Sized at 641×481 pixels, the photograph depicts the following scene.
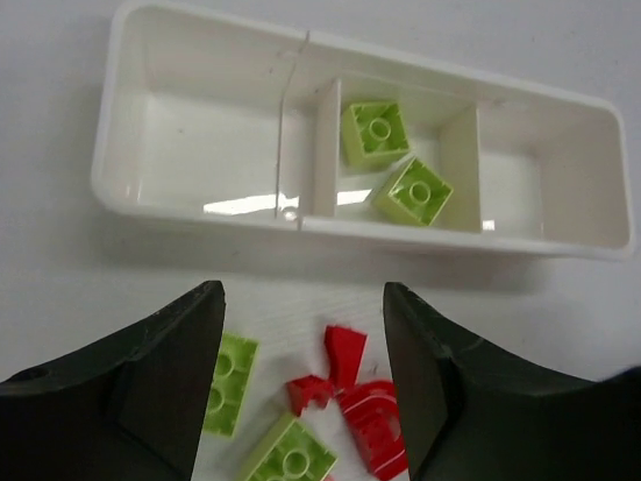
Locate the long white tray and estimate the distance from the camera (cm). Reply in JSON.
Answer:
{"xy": [203, 26], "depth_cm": 21.2}

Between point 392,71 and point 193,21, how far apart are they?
102 mm

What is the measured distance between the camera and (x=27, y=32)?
0.241m

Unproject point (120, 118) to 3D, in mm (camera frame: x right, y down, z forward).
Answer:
(-88, -54, 201)

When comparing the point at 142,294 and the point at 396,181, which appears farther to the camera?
the point at 396,181

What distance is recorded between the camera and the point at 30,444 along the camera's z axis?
0.054m

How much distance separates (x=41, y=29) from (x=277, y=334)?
207 mm

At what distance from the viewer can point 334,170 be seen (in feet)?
0.765

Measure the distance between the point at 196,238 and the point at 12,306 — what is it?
9.1cm

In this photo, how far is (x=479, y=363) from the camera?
8.0 cm

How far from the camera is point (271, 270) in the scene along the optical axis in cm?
25.7

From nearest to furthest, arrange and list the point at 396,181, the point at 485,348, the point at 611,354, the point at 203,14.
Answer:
the point at 485,348
the point at 203,14
the point at 396,181
the point at 611,354

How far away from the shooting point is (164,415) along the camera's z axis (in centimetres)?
9.5

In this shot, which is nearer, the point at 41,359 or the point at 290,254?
the point at 41,359

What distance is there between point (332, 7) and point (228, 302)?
0.666 feet

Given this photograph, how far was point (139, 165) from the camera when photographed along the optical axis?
9.53 inches

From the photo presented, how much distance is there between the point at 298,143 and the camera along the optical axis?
27.1 cm

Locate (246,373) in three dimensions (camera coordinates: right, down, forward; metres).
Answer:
(-0.036, 0.065, 0.223)
